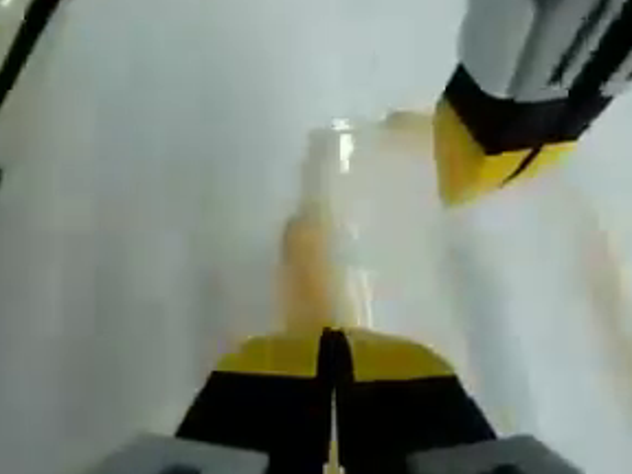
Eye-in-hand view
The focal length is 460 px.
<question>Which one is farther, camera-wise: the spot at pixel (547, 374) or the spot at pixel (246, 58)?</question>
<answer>spot at pixel (246, 58)</answer>
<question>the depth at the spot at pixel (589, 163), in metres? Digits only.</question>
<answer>0.334</answer>
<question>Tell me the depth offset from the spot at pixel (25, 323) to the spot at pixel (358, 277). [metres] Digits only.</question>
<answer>0.057</answer>
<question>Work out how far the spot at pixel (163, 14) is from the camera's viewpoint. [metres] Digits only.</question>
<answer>0.286</answer>
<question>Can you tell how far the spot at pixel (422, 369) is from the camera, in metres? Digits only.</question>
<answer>0.095</answer>
